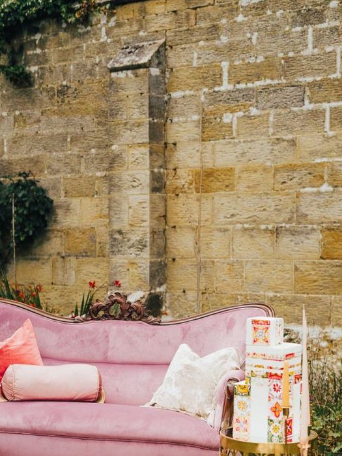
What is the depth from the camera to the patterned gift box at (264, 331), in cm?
314.1
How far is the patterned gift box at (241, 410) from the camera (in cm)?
317.6
